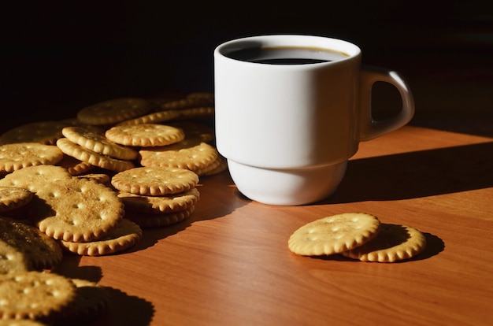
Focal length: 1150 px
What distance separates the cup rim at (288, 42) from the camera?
0.656 metres
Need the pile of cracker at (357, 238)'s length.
0.067 metres
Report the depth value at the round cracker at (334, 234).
0.575 metres
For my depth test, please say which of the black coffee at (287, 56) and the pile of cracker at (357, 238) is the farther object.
the black coffee
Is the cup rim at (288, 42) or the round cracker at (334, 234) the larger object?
the cup rim
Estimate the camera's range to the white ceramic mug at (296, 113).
0.611 metres
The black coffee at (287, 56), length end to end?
0.069 metres
